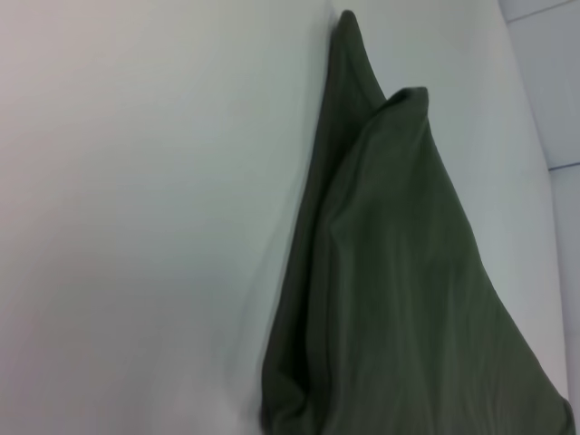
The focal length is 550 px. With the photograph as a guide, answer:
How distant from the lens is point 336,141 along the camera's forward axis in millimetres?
265

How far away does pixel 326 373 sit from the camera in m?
0.192

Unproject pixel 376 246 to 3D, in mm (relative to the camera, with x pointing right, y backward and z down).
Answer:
(42, -249, 11)

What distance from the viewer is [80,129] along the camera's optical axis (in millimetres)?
139

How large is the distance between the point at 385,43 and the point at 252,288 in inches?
9.44

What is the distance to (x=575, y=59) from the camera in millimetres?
997

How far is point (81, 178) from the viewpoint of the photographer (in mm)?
137

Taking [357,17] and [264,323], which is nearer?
[264,323]

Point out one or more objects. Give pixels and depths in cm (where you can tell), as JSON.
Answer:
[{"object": "white desk", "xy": [137, 227], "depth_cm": 15.0}, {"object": "shirt", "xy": [399, 300]}]

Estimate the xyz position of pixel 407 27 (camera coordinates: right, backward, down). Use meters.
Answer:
(0.094, -0.422, -0.147)

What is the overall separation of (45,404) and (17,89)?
7.0cm

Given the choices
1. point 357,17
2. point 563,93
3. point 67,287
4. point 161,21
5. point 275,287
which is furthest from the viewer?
point 563,93

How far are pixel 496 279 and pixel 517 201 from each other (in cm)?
24.5

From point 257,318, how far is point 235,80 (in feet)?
0.287

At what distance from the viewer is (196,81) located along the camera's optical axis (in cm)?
18.4

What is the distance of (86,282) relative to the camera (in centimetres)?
13.3

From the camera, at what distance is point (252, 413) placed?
18.1cm

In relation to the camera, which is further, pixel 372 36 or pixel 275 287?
pixel 372 36
